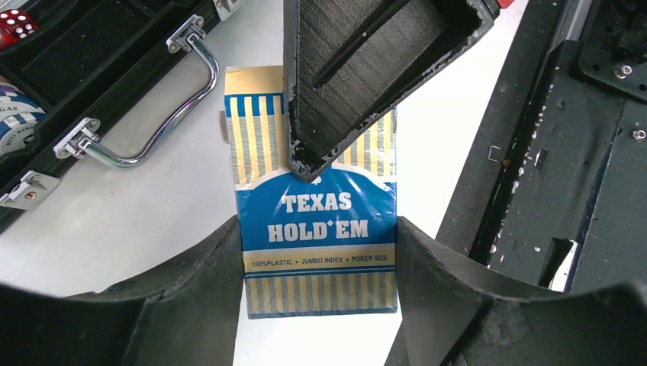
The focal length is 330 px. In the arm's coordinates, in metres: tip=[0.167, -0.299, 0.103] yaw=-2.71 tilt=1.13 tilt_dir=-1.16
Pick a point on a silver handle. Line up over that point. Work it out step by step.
Silver handle: pixel (79, 144)
Spot straight below the gripper: (321, 223)
Gap right in the image ≈ -0.159 m
Gap up in the image ≈ 0.059 m
Image right, in the arm's axes = (cos(yaw), sin(yaw)) = (cos(-2.71), sin(-2.71)) = (-0.908, -0.418)
Image up, in the arm's axes = (-sin(yaw), cos(yaw)) = (0.418, -0.908)
Move = gap right · image right + gap up · image up = -0.159 · (-0.908, -0.418) + 0.059 · (0.418, -0.908) = (0.169, 0.013) m
New position = tip + move = (0.167, -0.299) + (0.169, 0.013) = (0.336, -0.286) m
Length of the move = √(0.169² + 0.013²) = 0.169 m
Lined up before the move (within 0.02 m)? 0.169 ≥ 0.02, so no
